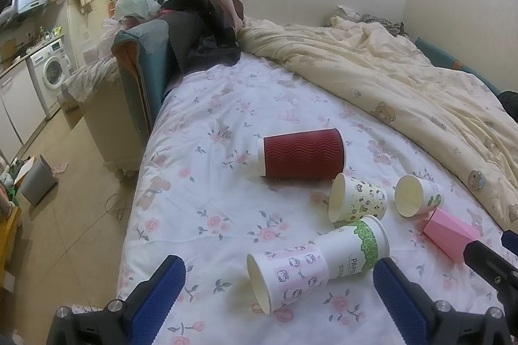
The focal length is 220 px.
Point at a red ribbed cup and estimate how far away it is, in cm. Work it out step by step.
Pixel: (310, 154)
Edges: (259, 154), (344, 154)
Apparent span = 344 - 259 = 85 px
Real span ≈ 12.7 cm
Depth = focal length * real span / apparent span = 220 * 12.7 / 85 = 32.9 cm
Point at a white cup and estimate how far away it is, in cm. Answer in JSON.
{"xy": [416, 195], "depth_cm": 30.7}
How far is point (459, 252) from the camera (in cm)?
26.1
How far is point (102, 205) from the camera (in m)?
0.790
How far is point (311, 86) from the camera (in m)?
0.600
